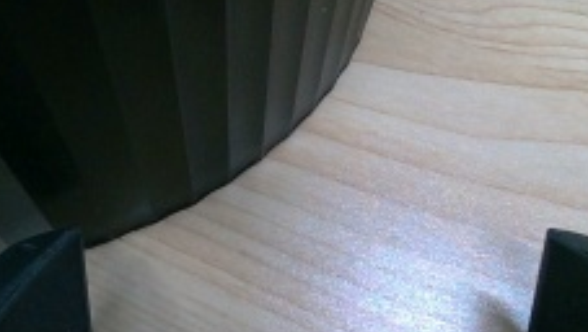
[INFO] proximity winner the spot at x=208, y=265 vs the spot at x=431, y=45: The spot at x=208, y=265
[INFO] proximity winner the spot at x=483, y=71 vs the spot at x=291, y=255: The spot at x=291, y=255
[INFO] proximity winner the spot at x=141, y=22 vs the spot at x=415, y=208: The spot at x=141, y=22
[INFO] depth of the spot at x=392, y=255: 0.110 metres
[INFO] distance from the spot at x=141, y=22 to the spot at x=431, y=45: 0.090 metres
